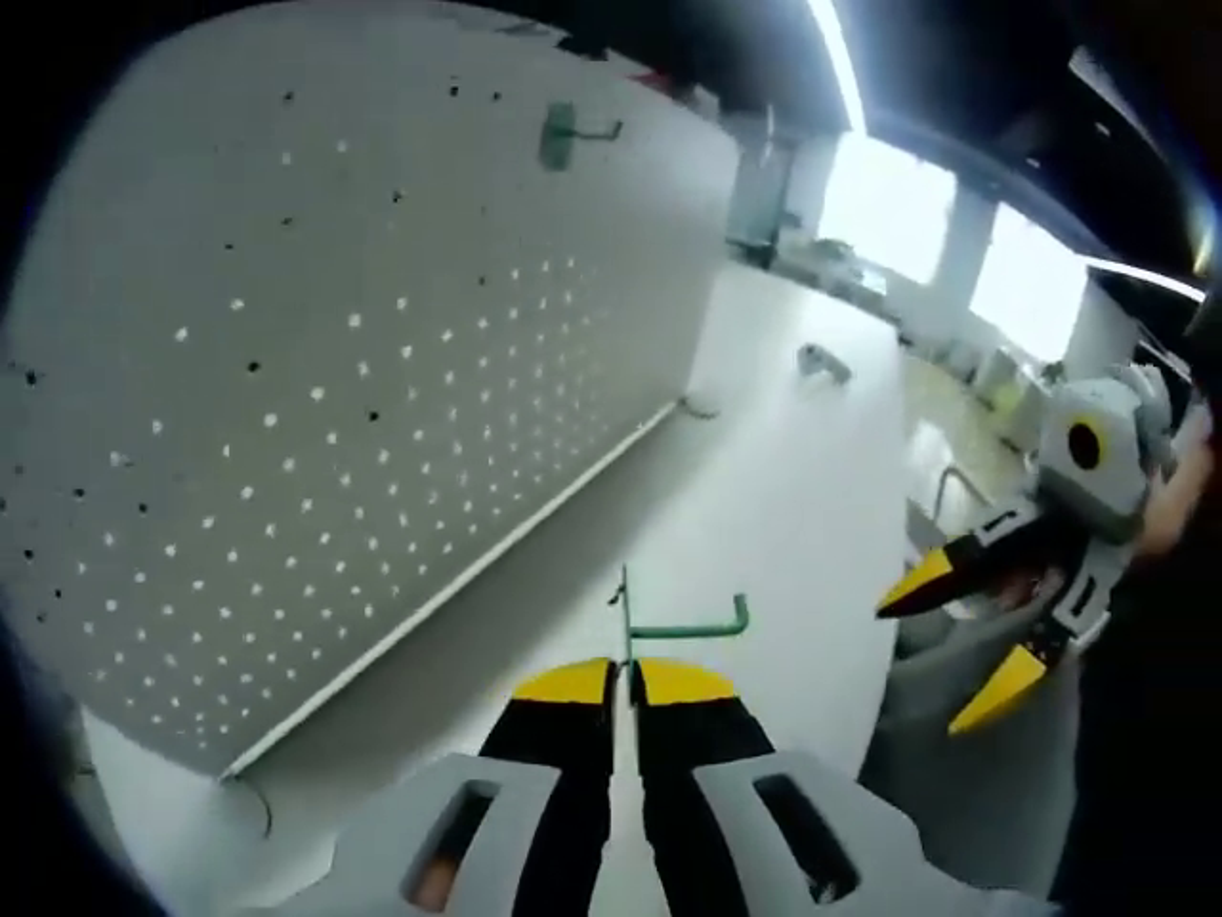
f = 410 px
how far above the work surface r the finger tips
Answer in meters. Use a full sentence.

The tool tip's height over the work surface is 0.172 m.

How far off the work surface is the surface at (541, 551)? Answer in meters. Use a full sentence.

The surface at (541, 551) is 0.000 m above the work surface.

